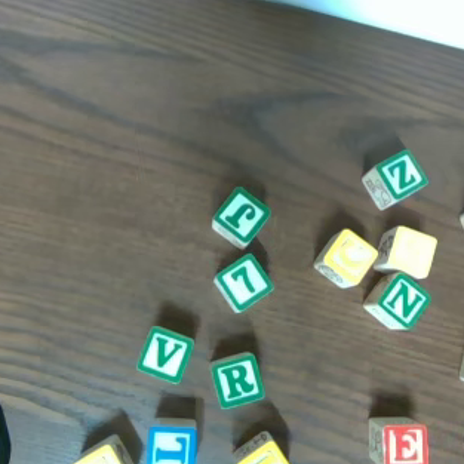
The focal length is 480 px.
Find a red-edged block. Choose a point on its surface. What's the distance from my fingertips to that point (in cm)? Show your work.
Where the fingertips would meet: pixel (228, 431), depth ≈ 9.5 cm
Red-edged block: pixel (399, 451), depth ≈ 32.0 cm
Ahead = object depth − fingertip depth = 32.0 − 9.5 = 22.5 cm
Right of the fingertips ≈ 11.2 cm
Down from the fingertips ≈ 9.3 cm
Distance = √(ahead² + right² + down²) = √(22.5² + 11.2² + 9.3²) = 26.8 cm
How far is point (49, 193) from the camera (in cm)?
35.8
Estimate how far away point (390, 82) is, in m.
0.391
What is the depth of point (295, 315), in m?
0.358
